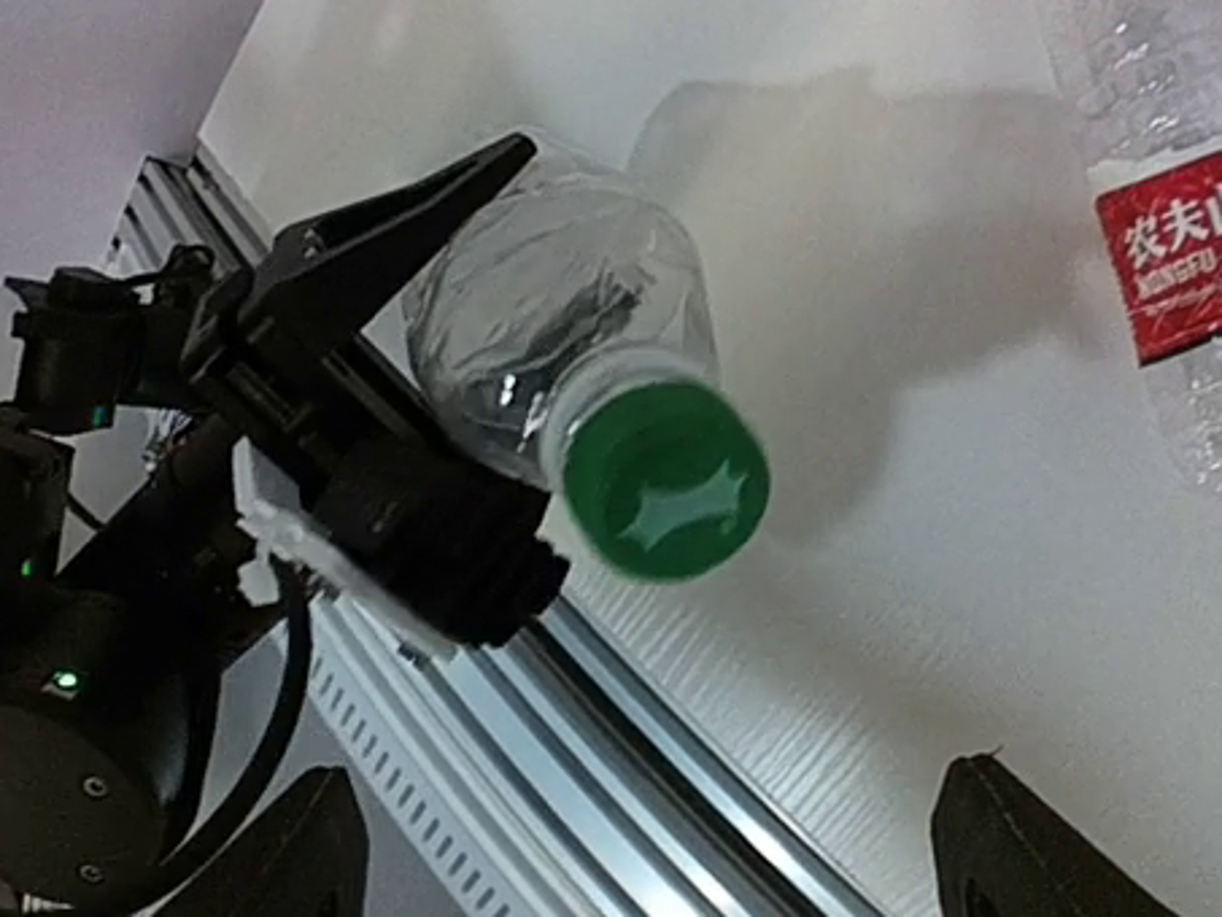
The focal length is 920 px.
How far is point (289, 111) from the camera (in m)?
0.536
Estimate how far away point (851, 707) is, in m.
0.299
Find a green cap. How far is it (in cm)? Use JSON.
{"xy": [664, 478], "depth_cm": 13.4}
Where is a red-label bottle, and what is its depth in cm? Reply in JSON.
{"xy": [1188, 160], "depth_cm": 21.0}
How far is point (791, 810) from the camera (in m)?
0.304
